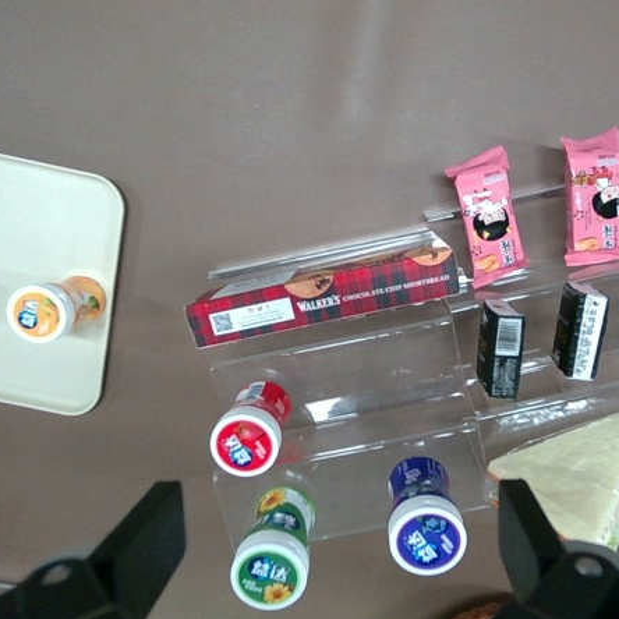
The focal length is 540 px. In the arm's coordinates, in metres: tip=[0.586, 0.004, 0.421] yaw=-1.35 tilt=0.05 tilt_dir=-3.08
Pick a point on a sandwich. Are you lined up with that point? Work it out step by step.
Sandwich: at (582, 471)
Going straight down, the gripper lands at: (372, 298)
Offset right in the picture ≈ 0.157 m
Offset up in the picture ≈ -0.122 m
Picture right, in the arm's axes = (cos(yaw), sin(yaw)) = (cos(-1.35), sin(-1.35)) = (0.219, -0.976)
Picture up, in the arm's axes = (-sin(yaw), cos(yaw)) = (0.976, 0.219)
Move = offset right * picture right + offset up * picture up = 0.157 * (0.219, -0.976) + (-0.122) * (0.976, 0.219) = (-0.085, -0.180) m
Goal = tip + move = (0.586, 0.004) + (-0.085, -0.180) = (0.501, -0.176) m
Length of the move = sqrt((-0.085)^2 + (-0.180)^2) = 0.199 m
Lined up (within 0.02 m)? 0.199 >= 0.02, so no
